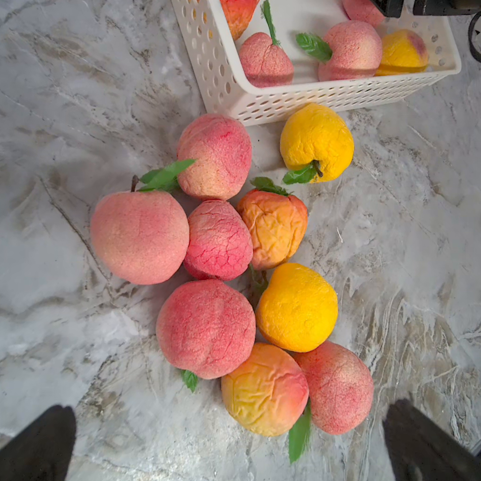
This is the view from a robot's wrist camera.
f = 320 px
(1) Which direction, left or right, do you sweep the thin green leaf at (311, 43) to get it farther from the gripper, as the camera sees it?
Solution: Right.
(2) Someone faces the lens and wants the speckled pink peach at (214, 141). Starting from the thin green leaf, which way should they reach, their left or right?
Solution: Right.
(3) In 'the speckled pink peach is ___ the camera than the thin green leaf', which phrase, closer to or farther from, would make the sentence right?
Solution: Closer to.
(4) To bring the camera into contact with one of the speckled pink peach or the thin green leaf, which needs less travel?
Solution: The speckled pink peach.
